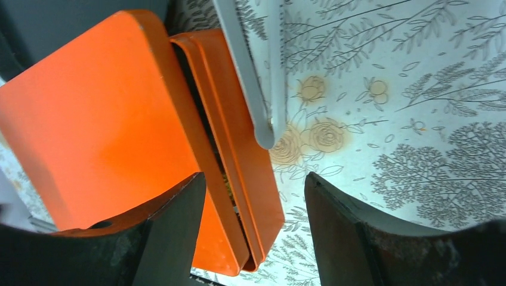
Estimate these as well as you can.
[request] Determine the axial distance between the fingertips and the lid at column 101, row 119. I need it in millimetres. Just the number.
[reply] 59
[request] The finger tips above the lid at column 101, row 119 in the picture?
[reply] no
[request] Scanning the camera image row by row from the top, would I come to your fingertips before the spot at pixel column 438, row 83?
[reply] no
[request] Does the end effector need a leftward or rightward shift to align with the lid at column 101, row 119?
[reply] left
